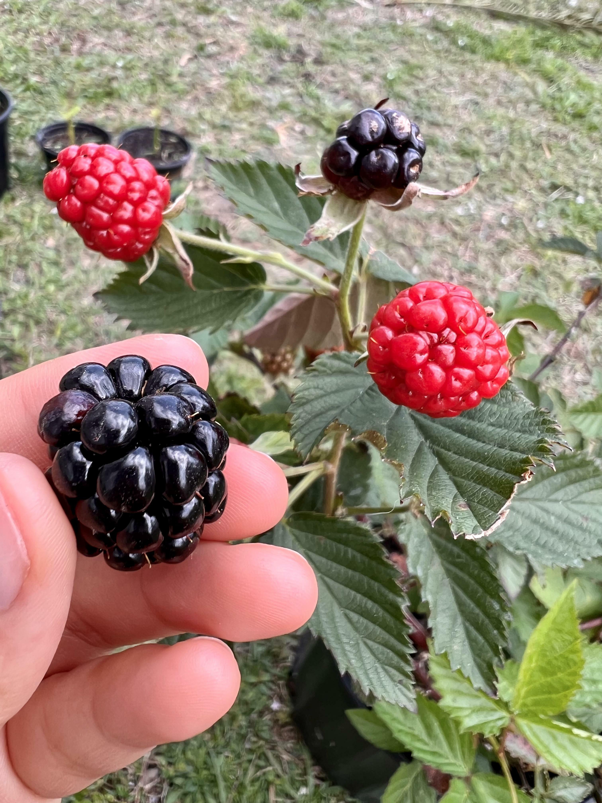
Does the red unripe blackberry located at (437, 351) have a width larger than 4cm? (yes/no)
no
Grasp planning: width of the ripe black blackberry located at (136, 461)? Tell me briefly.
2.4cm or so.
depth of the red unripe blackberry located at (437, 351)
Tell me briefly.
Approximately 12.3cm.
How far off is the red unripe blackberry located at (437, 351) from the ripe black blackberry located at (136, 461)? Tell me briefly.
About 4.3cm.
